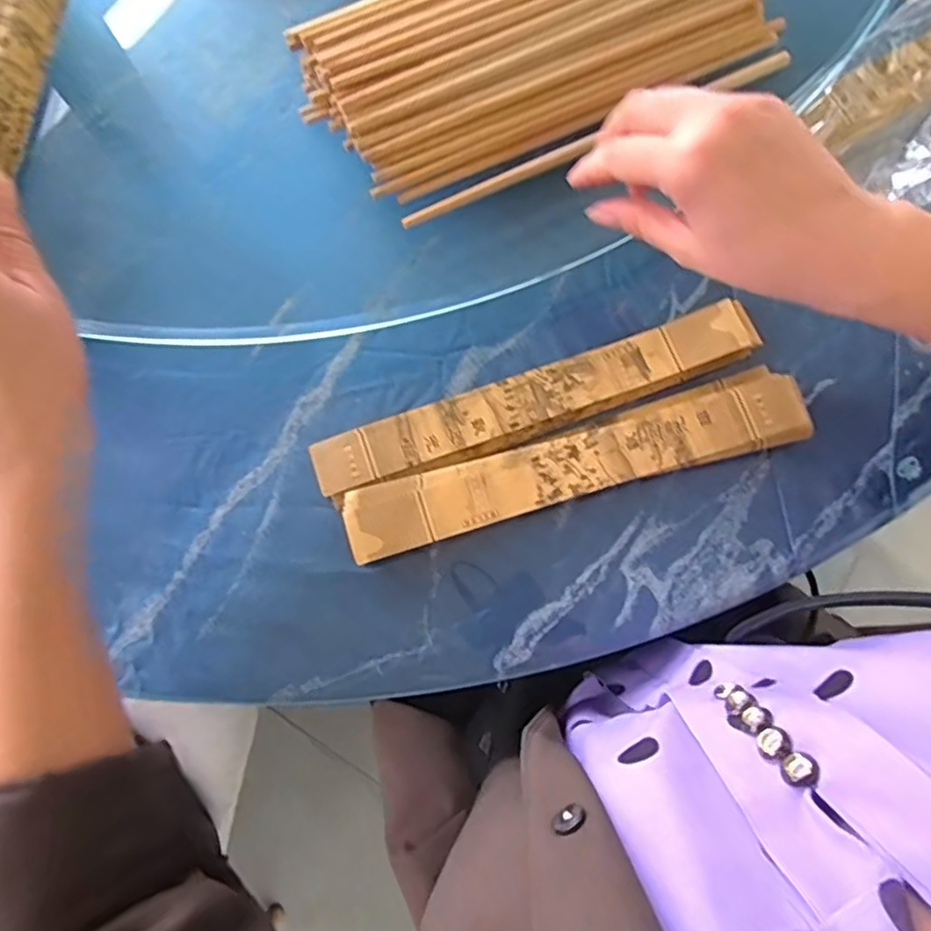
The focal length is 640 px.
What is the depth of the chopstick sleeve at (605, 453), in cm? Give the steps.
Endpoints: (344, 527), (802, 396)
Real span ~ 26.9 cm
Span in the image = sqrt((802 - 344)**2 + (527 - 396)**2) = 476 px
Distance from the camera = focal length * real span / span in the image = 640 * 26.9 / 476 = 36.2 cm
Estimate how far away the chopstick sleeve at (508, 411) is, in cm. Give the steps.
Endpoints: (317, 477), (753, 324)
Real span ~ 27.4 cm
Span in the image = sqrt((753 - 317)**2 + (477 - 324)**2) = 462 px
Distance from the camera = focal length * real span / span in the image = 640 * 27.4 / 462 = 38.0 cm
